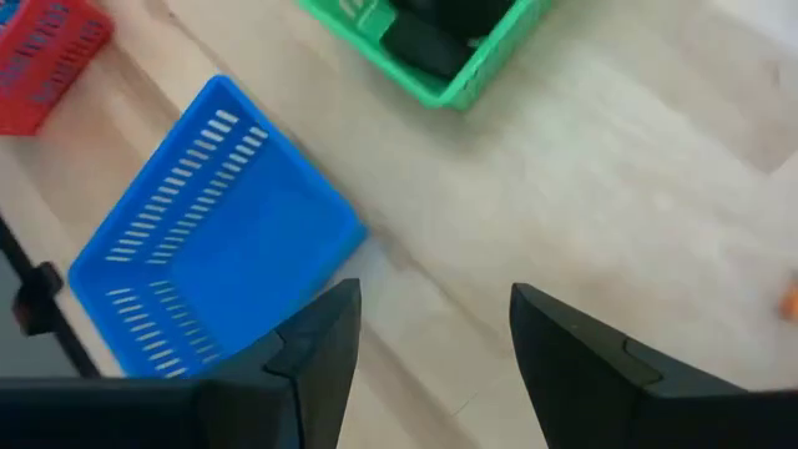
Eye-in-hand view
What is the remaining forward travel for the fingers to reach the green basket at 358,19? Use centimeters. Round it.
17 cm

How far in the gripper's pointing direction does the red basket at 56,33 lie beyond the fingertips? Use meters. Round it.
0.21 m

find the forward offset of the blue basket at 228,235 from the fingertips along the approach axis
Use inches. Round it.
6 in

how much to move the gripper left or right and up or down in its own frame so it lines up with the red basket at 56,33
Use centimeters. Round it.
left 25 cm, then up 8 cm

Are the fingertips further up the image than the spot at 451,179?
no

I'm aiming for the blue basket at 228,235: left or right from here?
left

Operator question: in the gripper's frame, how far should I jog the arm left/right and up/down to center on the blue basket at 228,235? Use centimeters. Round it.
left 12 cm, then down 4 cm

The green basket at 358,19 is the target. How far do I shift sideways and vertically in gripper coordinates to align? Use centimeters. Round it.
left 4 cm, then up 9 cm

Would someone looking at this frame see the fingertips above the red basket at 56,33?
no

